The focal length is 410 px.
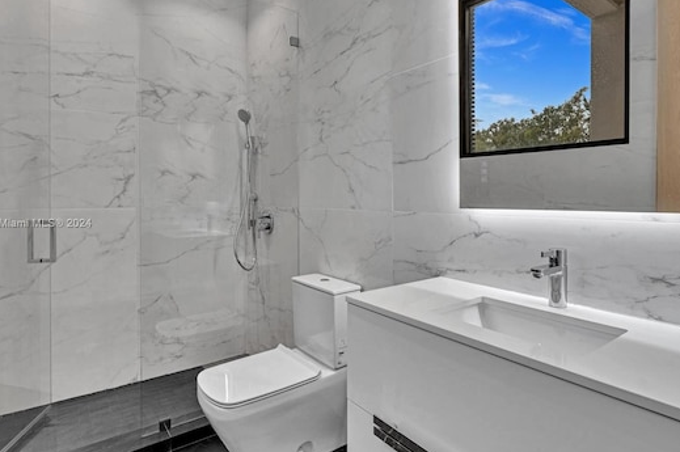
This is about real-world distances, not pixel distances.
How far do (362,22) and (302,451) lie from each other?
6.28ft

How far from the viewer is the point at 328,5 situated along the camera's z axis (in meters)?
2.12

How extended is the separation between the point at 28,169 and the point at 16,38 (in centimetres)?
62

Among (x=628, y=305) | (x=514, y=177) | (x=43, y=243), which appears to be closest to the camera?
(x=628, y=305)

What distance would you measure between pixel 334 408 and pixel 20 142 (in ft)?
6.40

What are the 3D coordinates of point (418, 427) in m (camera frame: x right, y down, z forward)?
(0.21, 0.53, 1.08)

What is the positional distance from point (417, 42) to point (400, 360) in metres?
1.22

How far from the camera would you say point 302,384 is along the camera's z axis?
5.49 ft

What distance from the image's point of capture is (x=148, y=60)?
2.12 meters

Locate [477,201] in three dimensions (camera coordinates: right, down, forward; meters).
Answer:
(0.48, -0.09, 1.45)

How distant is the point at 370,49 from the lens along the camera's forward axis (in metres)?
1.87

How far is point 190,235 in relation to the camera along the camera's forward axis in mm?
2179

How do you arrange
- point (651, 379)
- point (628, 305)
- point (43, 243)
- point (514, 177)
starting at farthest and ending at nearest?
point (43, 243) > point (514, 177) > point (628, 305) > point (651, 379)

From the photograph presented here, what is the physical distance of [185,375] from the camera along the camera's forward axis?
2.21 m

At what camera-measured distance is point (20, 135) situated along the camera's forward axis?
6.60ft

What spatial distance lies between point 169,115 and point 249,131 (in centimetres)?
41

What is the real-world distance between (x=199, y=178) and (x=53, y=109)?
895mm

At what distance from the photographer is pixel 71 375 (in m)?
2.28

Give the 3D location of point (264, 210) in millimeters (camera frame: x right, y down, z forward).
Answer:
(-433, -90, 2366)

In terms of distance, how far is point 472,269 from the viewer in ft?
4.83

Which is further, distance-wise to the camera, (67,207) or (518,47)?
(67,207)

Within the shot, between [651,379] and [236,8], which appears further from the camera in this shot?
[236,8]

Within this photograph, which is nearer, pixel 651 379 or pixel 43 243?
pixel 651 379
